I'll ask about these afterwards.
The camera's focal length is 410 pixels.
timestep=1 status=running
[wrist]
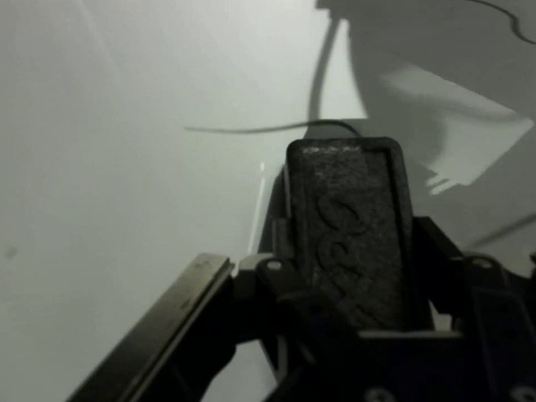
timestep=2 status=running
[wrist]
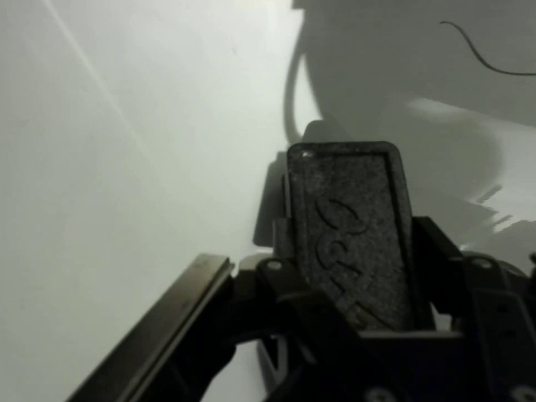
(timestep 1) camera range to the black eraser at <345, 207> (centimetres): 14.8
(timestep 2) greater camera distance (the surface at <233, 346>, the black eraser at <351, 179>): black eraser at <351, 179>
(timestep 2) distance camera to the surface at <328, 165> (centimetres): 16.2
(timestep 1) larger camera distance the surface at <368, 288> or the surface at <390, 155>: surface at <390, 155>
